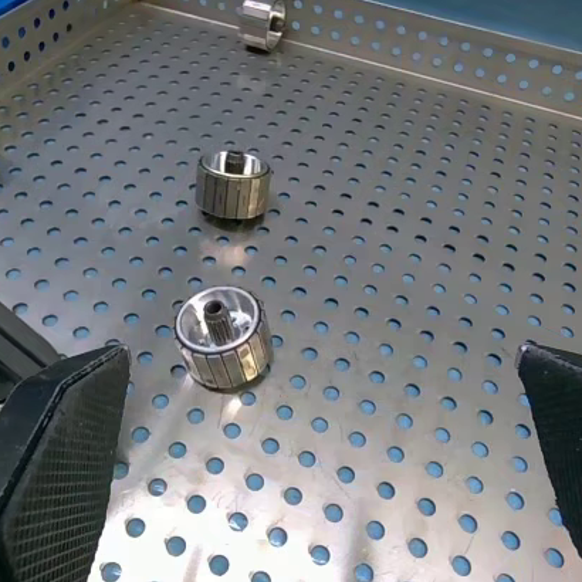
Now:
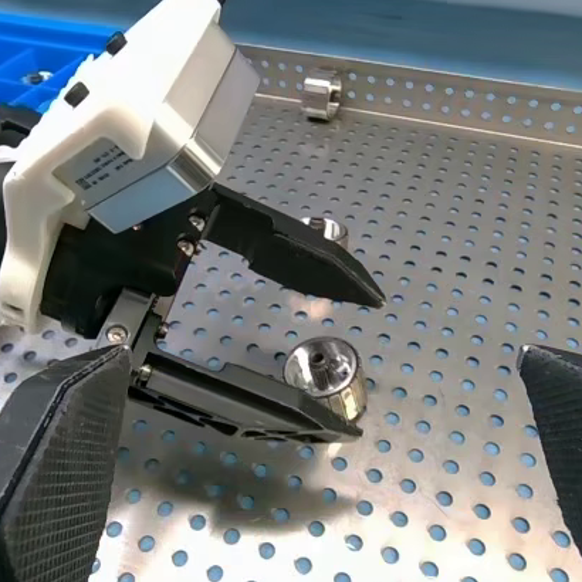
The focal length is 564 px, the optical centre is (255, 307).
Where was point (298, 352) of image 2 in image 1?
[195, 301]
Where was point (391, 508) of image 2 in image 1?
[284, 483]
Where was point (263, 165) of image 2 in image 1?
[188, 93]
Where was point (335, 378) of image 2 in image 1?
[233, 332]
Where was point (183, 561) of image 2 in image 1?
hidden
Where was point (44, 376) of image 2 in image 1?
on the gripper
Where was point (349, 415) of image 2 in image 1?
[247, 375]
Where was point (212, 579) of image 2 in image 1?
hidden
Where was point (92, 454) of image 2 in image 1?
on the gripper
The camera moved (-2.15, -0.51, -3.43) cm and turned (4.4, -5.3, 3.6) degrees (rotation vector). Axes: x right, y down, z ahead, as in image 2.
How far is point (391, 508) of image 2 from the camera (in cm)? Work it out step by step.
Match in image 1: (284, 483)
Lens distortion: small
With the camera's turn undone = (284, 483) rotated by (-4.4, 5.3, -3.6) degrees = (351, 530)
Parallax in x = 351 - 391 = -40 px
Pixels from centre = 351 - 255 = 96 px
Depth = (focal length × move right - pixels from centre × move ahead) / parallax = (564 × (-2.15) - 96 × (-3.43)) / (-40) = (-1212.6 - (-329.28)) / (-40) = -883.32 / (-40) = 22.1 cm
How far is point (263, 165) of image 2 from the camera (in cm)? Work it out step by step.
Match in image 1: (188, 93)
Lens distortion: small
With the camera's turn undone = (188, 93) rotated by (-4.4, 5.3, -3.6) degrees = (230, 145)
Parallax in x = 230 - 263 = -33 px
Pixels from centre = 230 - 255 = -25 px
Depth = (focal length × move right - pixels from centre × move ahead) / parallax = (564 × (-2.15) - (-25) × (-3.43)) / (-33) = (-1212.6 - 85.75) / (-33) = -1298.35 / (-33) = 39.3 cm
